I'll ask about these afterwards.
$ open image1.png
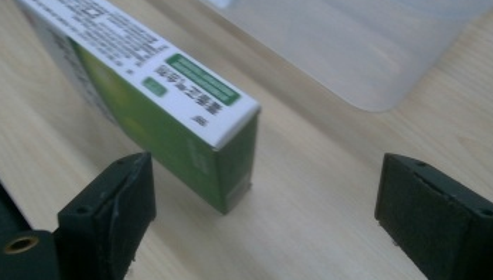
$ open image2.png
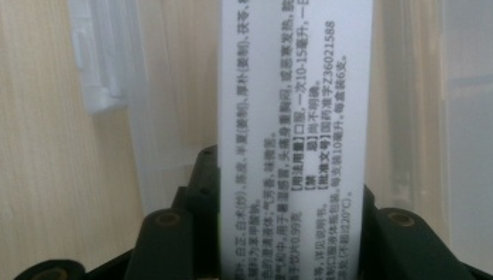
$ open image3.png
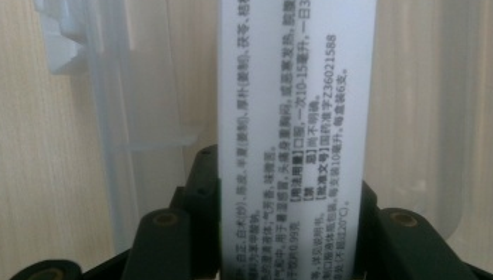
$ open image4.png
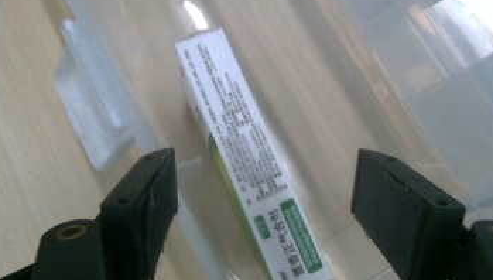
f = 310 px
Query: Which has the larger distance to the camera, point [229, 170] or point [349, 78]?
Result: Point [349, 78] is the more distant one.
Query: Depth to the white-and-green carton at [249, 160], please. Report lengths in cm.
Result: It's 15.1 centimetres away.
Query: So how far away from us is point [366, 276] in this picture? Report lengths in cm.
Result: 24.7 centimetres or so.
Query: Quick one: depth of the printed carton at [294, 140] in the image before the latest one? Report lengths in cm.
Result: Approximately 6.6 centimetres.
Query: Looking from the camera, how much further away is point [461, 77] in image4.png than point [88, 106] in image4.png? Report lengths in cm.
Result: Around 11.8 centimetres, I think.
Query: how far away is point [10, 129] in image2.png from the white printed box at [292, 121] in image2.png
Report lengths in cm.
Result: About 22.6 centimetres, straight-line.
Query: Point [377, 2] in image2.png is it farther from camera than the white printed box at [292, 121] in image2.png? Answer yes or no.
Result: yes
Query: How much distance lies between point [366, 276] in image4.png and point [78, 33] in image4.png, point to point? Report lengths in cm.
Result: About 26.1 centimetres, straight-line.
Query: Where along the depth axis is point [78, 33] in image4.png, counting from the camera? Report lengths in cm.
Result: Around 15.1 centimetres.
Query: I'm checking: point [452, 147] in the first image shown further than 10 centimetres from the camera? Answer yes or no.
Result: yes
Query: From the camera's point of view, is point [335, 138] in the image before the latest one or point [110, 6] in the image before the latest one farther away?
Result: Probably point [110, 6] in the image before the latest one.
